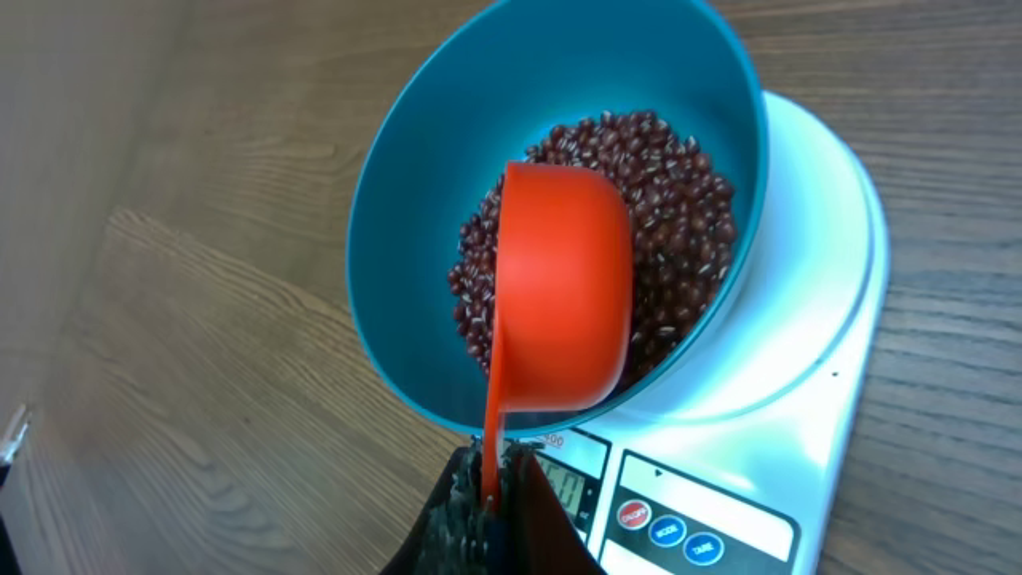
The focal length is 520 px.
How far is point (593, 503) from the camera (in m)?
0.224
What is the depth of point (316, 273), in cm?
40.9
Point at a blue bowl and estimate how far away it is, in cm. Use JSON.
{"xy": [551, 61], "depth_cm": 21.9}
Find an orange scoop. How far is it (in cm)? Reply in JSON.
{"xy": [562, 318], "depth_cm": 10.6}
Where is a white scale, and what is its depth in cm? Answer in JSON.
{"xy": [693, 476], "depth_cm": 20.1}
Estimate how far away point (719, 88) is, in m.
0.179
